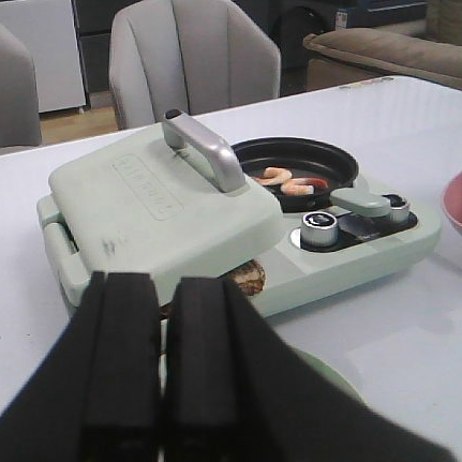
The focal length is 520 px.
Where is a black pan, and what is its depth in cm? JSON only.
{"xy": [309, 159], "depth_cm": 66.2}
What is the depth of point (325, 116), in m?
0.965
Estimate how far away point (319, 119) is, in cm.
95.5
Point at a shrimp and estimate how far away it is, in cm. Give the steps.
Location: (299, 185)
Opposite edges: (281, 186), (327, 186)
Apparent size = 327 - 281 = 46 px
Actual size ≈ 5.2 cm
Distance = focal length · actual size / apparent size = 520 · 5.2 / 46 = 58.8 cm
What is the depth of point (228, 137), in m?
0.905
